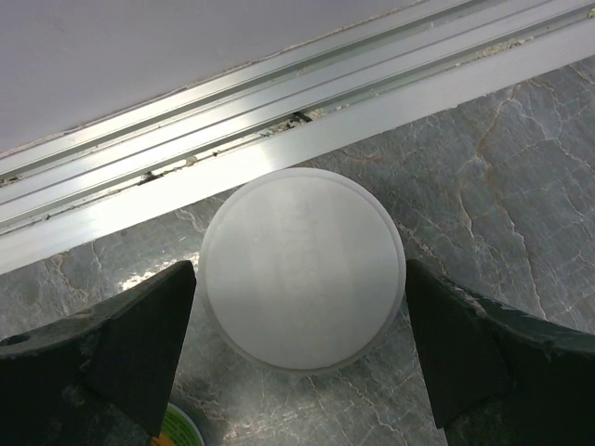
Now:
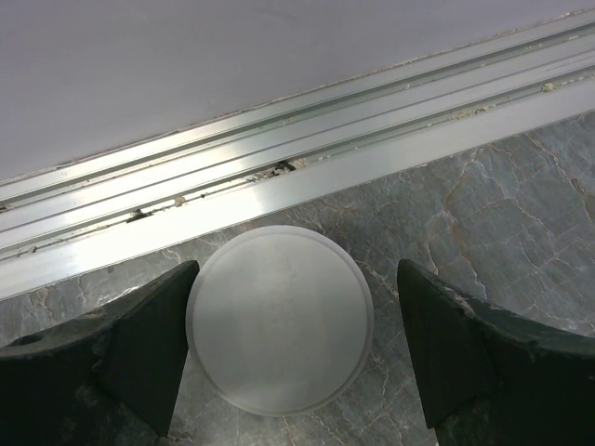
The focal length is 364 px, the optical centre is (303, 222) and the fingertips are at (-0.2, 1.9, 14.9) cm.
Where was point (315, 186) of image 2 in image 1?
[333, 137]
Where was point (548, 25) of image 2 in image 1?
out of view
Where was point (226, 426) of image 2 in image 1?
[251, 388]
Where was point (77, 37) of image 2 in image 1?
out of view
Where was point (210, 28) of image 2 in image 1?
out of view
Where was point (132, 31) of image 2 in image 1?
out of view
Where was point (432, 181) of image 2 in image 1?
[463, 124]
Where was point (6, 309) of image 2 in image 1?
[23, 277]
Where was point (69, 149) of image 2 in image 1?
[75, 113]
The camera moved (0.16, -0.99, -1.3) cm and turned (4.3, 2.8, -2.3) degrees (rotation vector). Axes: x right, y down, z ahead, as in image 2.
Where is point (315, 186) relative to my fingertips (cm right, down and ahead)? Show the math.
Match in image 1: (333, 137)
Lens distortion: small
Without the rotation = (333, 137) rotated by (-4.3, -2.8, 2.3) degrees = (318, 166)
Shift in y = 166 − 186 = -20 px
Pixels from centre = 166 − 222 = -56 px
Depth = (focal length × move down − pixels from centre × move ahead) / shift = (364 × (-0.99) − (-56) × (-1.3)) / (-20) = (-360.36 − 72.8) / (-20) = -433.16 / (-20) = 21.7 cm
Right of the camera = (x − centre x) × depth / focal length = (315 − 303) × 21.7 / 364 = 0.7 cm
Down from the camera = (y − centre y) × depth / focal length = (186 − 222) × 21.7 / 364 = -2.1 cm
From the fingertips = (right, down, depth) − fingertips = (0.7, -2.1, 21.7) − (-0.2, 1.9, 14.9) = (0.9, -4.0, 6.8) cm
Is that point where the fingertips would close? no
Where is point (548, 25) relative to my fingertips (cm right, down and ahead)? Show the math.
Match in image 1: out of view, so can't triangulate
Depth ≈ 25.2 cm
Right of the camera ≈ 17.2 cm
Down from the camera ≈ -13.8 cm
From the fingertips = (right, down, depth) − fingertips = (17.2, -13.8, 25.2) − (-0.2, 1.9, 14.9) = (17.4, -15.7, 10.3) cm
Is that point where the fingertips would close? no
